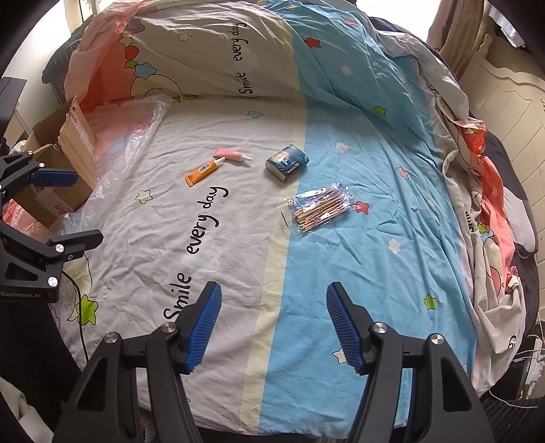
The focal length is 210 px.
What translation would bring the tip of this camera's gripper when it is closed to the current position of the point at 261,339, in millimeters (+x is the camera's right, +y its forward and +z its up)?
(-16, 111, -98)

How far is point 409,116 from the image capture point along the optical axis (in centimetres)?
36.5

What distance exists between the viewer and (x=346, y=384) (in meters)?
0.22

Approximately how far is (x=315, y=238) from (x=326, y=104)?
0.34 m

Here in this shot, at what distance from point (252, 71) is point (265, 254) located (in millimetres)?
391

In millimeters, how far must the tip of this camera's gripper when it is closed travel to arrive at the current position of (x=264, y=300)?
140

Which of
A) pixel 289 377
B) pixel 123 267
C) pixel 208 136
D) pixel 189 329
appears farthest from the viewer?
pixel 208 136

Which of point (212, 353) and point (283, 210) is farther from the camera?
point (283, 210)

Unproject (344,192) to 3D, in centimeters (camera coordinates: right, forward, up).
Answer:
(12.1, 33.2, 6.8)

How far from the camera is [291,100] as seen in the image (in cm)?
42.5

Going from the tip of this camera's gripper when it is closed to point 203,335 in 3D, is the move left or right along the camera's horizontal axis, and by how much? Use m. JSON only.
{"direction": "left", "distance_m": 0.032}

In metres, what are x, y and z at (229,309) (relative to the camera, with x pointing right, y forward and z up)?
(-0.056, 0.252, -0.098)

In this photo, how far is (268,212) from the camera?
310 mm

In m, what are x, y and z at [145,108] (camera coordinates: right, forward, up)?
(-0.305, 0.365, 0.299)

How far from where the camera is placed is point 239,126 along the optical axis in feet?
1.26

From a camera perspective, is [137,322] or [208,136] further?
[208,136]

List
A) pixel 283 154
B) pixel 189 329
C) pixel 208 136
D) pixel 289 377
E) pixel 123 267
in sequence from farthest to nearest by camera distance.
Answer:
pixel 208 136
pixel 283 154
pixel 123 267
pixel 289 377
pixel 189 329

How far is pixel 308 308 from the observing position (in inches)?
10.18

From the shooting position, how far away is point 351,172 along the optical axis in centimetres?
35.8

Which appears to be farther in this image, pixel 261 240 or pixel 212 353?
pixel 261 240

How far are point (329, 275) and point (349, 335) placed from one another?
0.681 ft

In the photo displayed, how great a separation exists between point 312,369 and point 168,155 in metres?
0.43

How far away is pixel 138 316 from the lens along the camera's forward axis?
233mm

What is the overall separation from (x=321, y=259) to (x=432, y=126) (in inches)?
18.28

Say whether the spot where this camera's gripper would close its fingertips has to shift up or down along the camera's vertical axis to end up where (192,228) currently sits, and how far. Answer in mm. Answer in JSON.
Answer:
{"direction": "up", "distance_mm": 44}

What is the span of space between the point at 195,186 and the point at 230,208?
75mm

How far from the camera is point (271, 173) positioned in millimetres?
339
